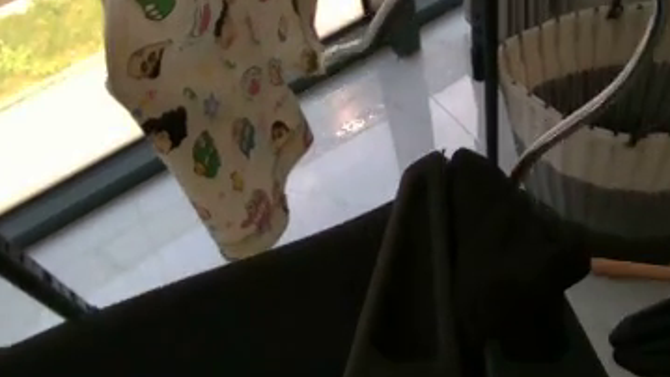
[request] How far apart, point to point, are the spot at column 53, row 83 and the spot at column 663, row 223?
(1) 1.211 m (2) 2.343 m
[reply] 1
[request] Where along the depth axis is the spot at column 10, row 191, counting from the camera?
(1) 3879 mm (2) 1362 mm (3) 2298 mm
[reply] 2
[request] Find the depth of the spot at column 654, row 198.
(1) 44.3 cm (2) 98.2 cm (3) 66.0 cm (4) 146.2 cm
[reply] 2
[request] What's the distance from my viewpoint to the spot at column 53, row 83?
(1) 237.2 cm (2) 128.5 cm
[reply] 2
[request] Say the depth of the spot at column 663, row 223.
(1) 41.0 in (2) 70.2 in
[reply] 1
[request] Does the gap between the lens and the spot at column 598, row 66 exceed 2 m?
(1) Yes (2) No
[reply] 2
